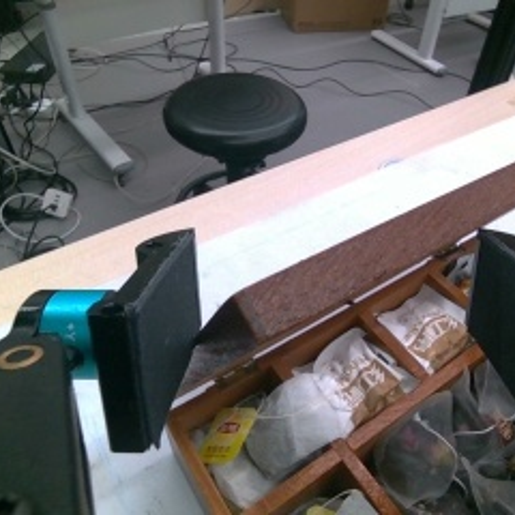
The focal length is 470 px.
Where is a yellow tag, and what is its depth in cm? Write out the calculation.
Location: (219, 449)
Endpoints: (213, 462), (240, 408)
Size in the image = √((240 − 213)² + (462 − 408)²) = 60 px
True size ≈ 2.9 cm
Depth = focal length × true size ÷ size in the image = 470 × 2.9 ÷ 60 = 22.7 cm
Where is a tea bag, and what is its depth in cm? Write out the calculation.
Location: (425, 322)
Endpoints: (406, 301), (457, 352)
Size in the image = √((457 − 406)² + (352 − 301)²) = 72 px
True size ≈ 4.6 cm
Depth = focal length × true size ÷ size in the image = 470 × 4.6 ÷ 72 = 30.0 cm
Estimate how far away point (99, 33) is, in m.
1.543
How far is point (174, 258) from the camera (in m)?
0.094
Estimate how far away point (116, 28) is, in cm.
157.3
